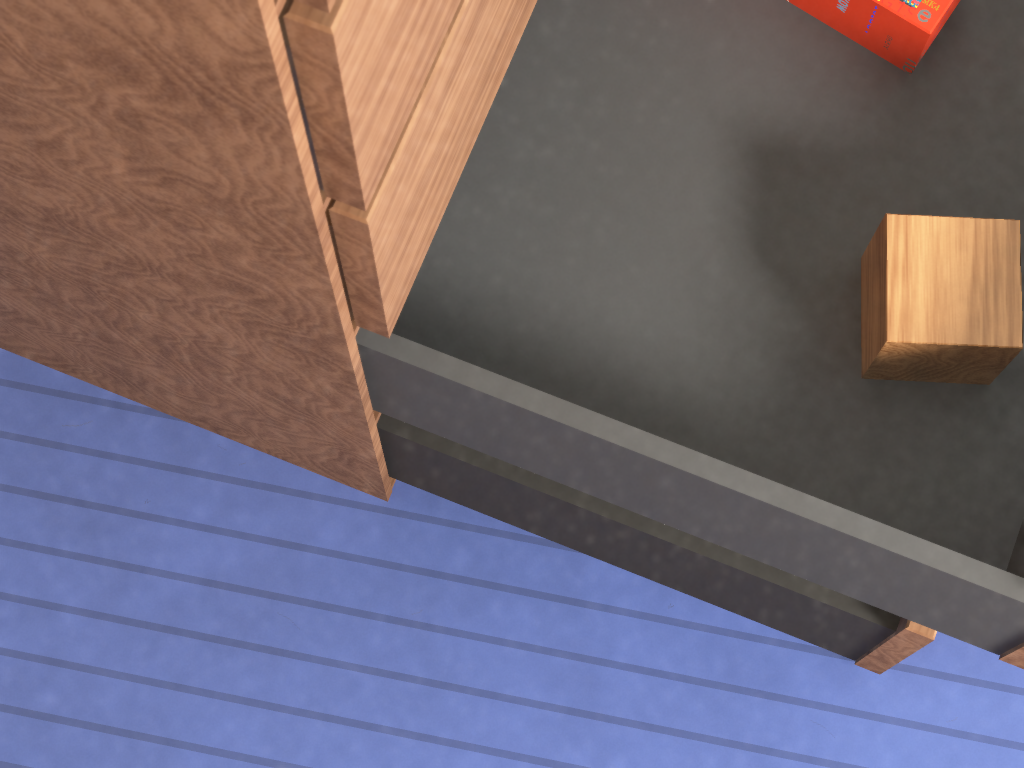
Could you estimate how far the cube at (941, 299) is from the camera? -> Somewhere near 0.705 m.
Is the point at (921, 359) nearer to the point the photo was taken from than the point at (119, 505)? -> Yes
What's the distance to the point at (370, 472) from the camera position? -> It's about 0.815 m away.
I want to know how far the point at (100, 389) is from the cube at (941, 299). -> The distance is about 0.391 m.
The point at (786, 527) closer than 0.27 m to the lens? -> No
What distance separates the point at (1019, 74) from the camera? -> Its depth is about 0.786 m.
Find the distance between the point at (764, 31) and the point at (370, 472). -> About 0.250 m, straight-line.
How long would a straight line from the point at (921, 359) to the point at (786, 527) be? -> It comes to 0.099 m.
